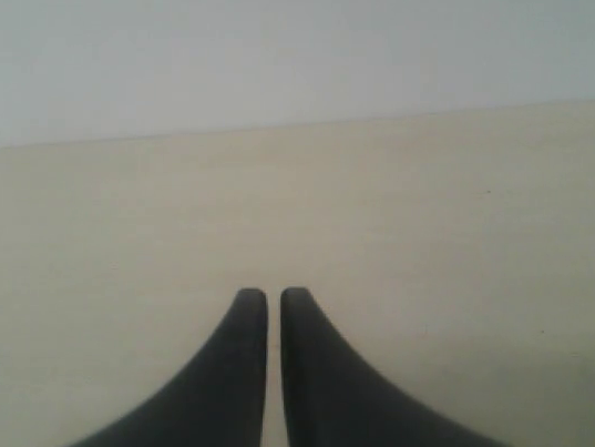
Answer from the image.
Operator: The spot at pixel column 493, row 290 is less than 91 centimetres from camera, true?
Robot: yes
Operator: The spot at pixel column 44, row 346 is less than 90 centimetres from camera, true?
Robot: yes
Operator: The spot at pixel column 246, row 154 is less than 30 centimetres from camera, true?
Robot: no
